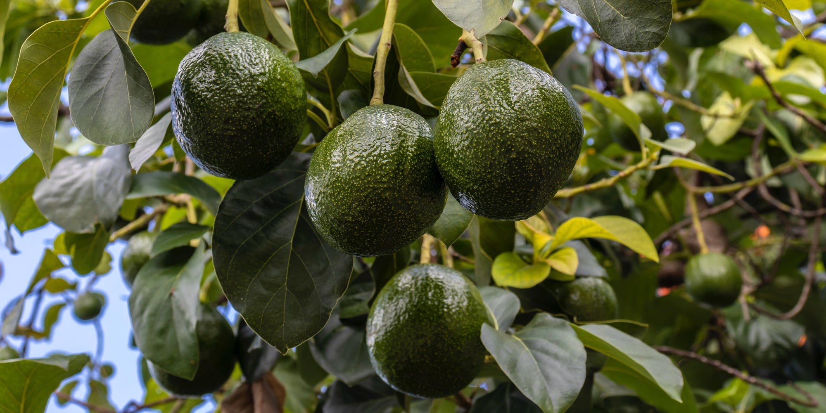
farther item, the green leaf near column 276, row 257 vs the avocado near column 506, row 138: The green leaf.
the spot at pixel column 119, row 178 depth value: 686 millimetres.
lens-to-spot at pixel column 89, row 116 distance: 466 millimetres.
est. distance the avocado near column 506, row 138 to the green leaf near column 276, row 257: 194 millimetres.
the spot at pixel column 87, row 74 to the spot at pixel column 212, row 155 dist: 91 millimetres.
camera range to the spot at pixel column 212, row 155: 470 millimetres.
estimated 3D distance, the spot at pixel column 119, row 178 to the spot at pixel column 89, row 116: 231 millimetres.
